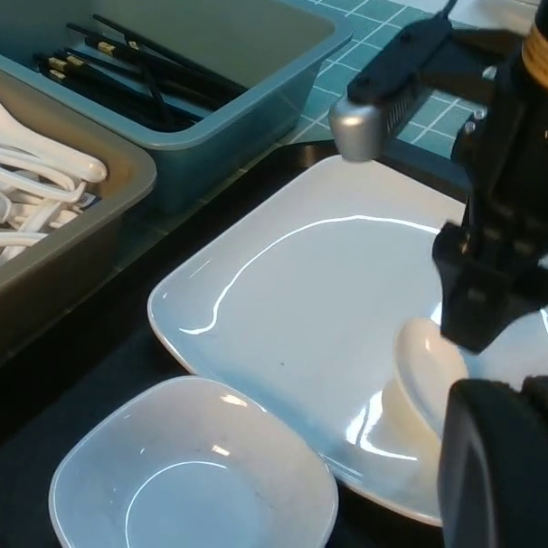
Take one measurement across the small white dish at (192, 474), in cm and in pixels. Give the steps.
Physical span ≈ 13.0 cm
Opposite edges: (61, 462), (322, 462)
Span in pixels = 322 − 61 = 261 px
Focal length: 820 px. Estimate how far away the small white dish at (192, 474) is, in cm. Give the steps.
Distance = focal length × physical span / span in pixels = 820 × 13.0 / 261 = 40.8 cm
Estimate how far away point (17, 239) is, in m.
0.485
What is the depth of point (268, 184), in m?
0.618
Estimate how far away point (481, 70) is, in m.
0.353
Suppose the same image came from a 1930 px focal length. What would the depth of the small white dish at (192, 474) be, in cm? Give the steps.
Distance = focal length × physical span / span in pixels = 1930 × 13.0 / 261 = 96.1 cm
